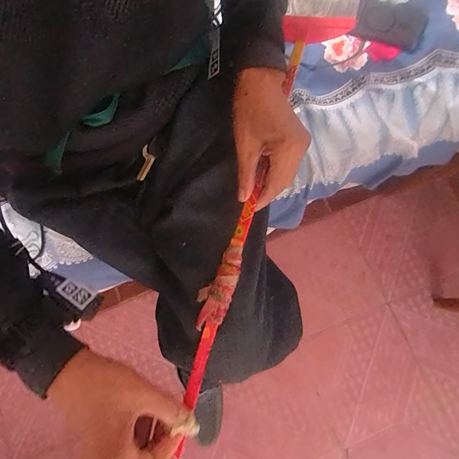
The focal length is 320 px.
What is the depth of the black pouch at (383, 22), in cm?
57.8
